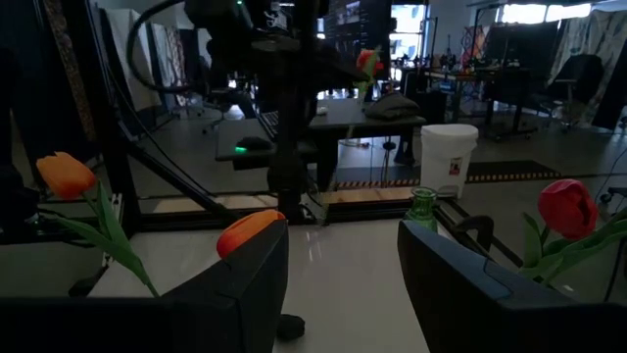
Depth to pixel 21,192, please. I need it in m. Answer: 0.69 meters.
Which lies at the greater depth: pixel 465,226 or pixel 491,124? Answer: Pixel 491,124.
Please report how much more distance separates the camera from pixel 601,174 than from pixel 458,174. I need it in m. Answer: 0.52 meters.
